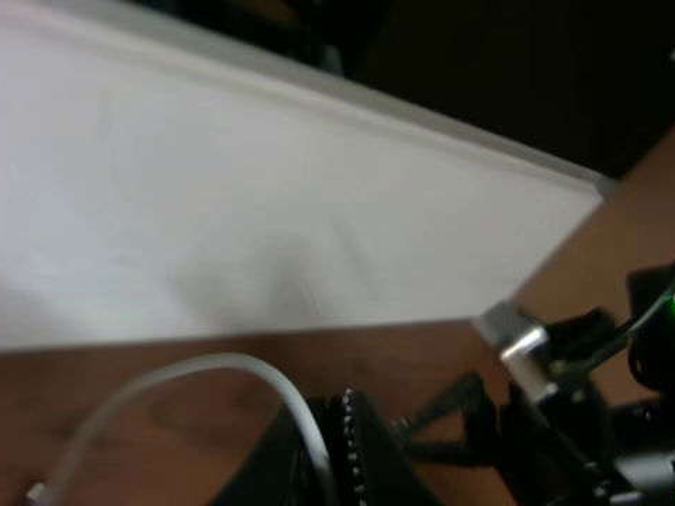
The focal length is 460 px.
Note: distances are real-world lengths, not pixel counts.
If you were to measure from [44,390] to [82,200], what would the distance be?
0.736 ft

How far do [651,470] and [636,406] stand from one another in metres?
0.041

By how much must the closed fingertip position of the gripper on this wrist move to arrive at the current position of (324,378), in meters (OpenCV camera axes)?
(-0.017, 0.156, 0.594)

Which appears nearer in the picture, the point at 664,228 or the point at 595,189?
the point at 664,228

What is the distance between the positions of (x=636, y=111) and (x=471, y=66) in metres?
0.456

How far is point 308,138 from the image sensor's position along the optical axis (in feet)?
1.548

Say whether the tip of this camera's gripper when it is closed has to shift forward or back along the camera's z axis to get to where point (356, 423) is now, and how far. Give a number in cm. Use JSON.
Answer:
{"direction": "back", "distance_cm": 1.9}

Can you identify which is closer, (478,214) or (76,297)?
(76,297)

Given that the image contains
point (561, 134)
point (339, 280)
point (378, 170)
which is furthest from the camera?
point (561, 134)

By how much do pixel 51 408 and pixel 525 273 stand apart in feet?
2.909

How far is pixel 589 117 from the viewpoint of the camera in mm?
806

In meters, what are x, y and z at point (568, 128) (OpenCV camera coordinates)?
(0.402, -0.217, 0.801)

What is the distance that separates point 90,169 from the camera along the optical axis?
0.387m

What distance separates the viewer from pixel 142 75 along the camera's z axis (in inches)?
13.93

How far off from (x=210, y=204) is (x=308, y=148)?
0.389 ft

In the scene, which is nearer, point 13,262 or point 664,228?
point 13,262

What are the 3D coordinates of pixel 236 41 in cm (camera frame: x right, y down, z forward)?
(-9.4, -19.7, 42.1)

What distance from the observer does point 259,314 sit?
2.148 feet

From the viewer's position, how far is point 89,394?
1.635 ft

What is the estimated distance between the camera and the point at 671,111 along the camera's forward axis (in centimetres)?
81.4

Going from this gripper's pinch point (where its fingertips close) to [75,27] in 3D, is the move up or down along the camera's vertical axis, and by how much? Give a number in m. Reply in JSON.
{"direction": "up", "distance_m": 0.195}

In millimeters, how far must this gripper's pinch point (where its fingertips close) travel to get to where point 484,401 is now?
239

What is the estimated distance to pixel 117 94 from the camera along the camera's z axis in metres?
0.354

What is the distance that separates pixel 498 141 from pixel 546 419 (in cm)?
53.3

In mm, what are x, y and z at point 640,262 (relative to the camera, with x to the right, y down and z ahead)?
(554, 17, 844)

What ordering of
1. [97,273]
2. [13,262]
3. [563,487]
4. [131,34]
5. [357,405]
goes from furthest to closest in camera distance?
[97,273]
[13,262]
[131,34]
[563,487]
[357,405]

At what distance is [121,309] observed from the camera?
52.2cm
